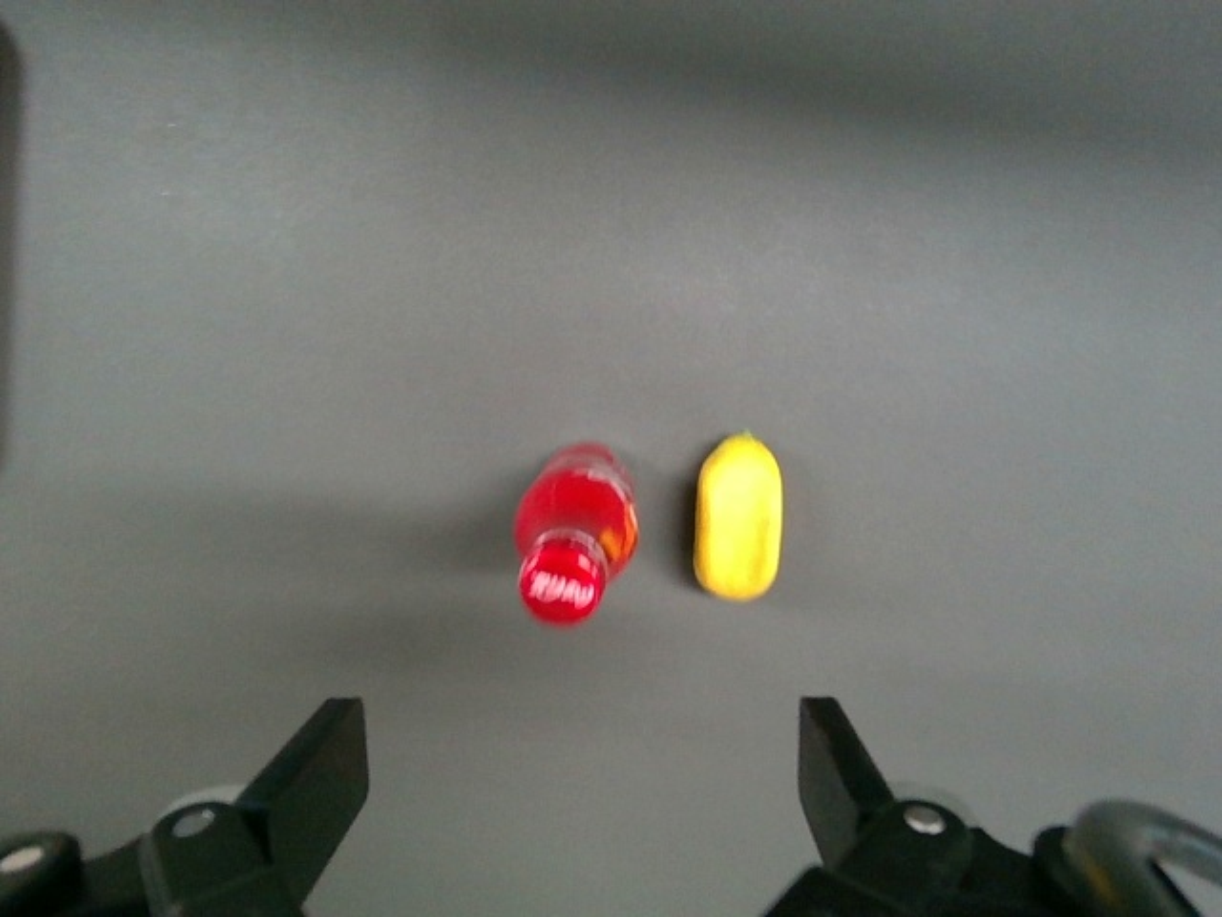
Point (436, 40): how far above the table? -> about 0.0 cm
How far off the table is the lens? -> about 40.7 cm
